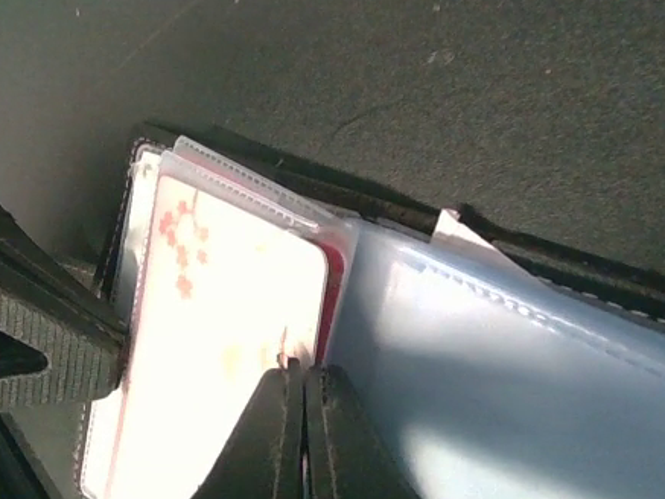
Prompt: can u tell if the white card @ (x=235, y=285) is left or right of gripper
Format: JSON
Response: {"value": "left"}

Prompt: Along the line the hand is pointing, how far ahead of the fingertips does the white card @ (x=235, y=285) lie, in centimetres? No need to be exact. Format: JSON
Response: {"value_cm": 2}

